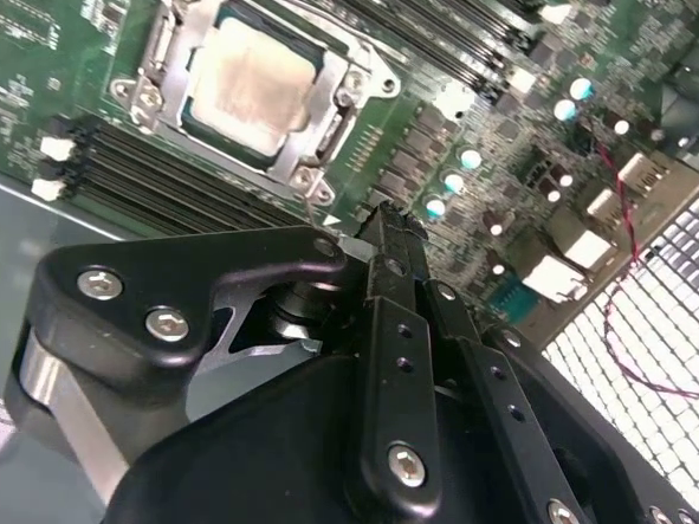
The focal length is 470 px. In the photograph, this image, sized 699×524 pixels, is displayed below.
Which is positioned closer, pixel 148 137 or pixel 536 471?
pixel 536 471

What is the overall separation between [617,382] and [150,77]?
0.698 ft

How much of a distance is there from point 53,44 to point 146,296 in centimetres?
16.7

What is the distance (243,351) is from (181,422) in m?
0.032

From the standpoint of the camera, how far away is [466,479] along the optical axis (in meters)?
0.072

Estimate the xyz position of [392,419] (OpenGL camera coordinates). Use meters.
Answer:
(0.006, -0.023, -0.068)

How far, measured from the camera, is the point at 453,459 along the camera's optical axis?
0.075 meters

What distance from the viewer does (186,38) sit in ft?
0.577

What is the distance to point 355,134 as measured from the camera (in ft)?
0.655

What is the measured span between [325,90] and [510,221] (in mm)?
102

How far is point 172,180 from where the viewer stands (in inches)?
8.31

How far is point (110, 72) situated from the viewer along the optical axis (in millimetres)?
189

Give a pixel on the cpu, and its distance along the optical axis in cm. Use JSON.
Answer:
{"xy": [251, 78], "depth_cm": 18.1}

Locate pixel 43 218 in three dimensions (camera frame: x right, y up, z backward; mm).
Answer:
(-136, 19, -209)

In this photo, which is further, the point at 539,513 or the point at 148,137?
the point at 148,137

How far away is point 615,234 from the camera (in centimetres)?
19.9

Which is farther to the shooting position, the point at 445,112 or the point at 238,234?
the point at 445,112

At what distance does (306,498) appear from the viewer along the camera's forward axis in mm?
60
